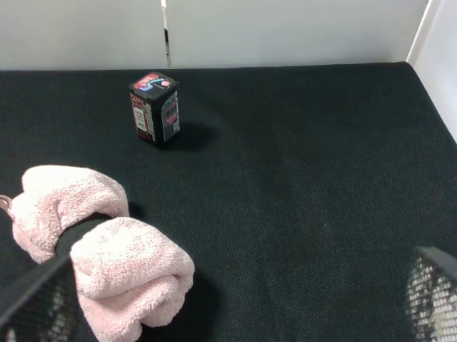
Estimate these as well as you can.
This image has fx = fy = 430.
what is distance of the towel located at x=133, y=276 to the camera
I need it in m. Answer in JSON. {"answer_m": 0.328}
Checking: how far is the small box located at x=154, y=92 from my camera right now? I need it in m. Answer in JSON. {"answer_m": 0.488}
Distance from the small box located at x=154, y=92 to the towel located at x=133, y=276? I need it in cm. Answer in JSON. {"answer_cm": 23.1}
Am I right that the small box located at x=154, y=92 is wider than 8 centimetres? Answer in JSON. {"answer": false}
